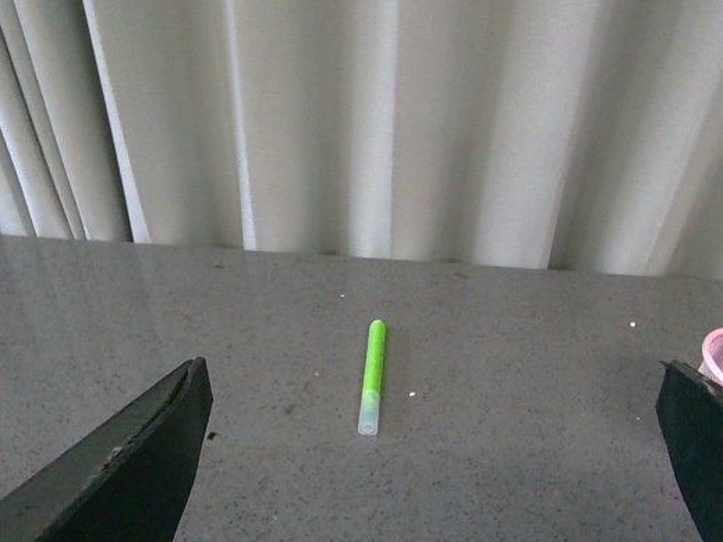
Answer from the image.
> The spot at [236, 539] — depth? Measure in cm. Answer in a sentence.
The z-distance from the camera to the spot at [236, 539] is 36.6 cm.
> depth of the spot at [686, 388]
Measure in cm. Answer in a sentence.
Along the camera's viewing axis, the spot at [686, 388] is 9.1 cm out.
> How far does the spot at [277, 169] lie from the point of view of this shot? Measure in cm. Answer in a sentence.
The z-distance from the camera to the spot at [277, 169] is 63.9 cm.
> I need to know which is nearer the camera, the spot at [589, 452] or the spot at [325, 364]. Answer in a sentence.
Checking the spot at [589, 452] against the spot at [325, 364], the one with less depth is the spot at [589, 452].
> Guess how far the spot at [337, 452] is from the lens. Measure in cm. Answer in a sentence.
Relative to the camera, the spot at [337, 452] sits at a depth of 42.7 cm.
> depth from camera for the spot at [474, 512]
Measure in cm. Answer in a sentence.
The range from the camera to the spot at [474, 512] is 38.5 cm.
